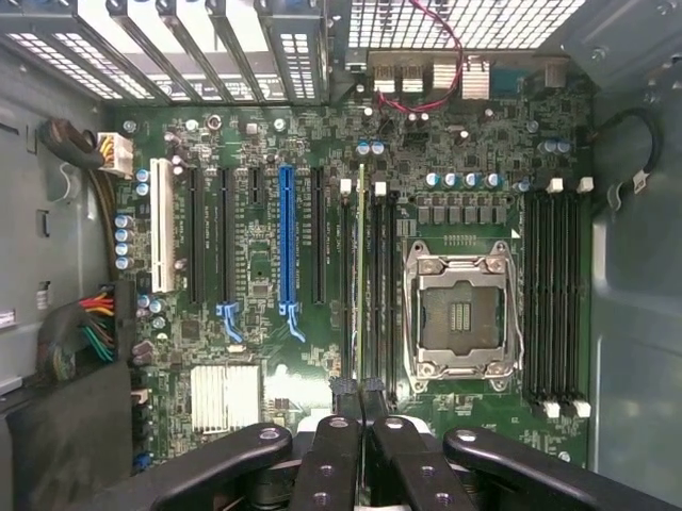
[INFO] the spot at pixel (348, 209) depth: 28 cm
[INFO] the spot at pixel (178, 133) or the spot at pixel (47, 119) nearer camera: the spot at pixel (47, 119)
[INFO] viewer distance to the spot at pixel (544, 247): 28 cm
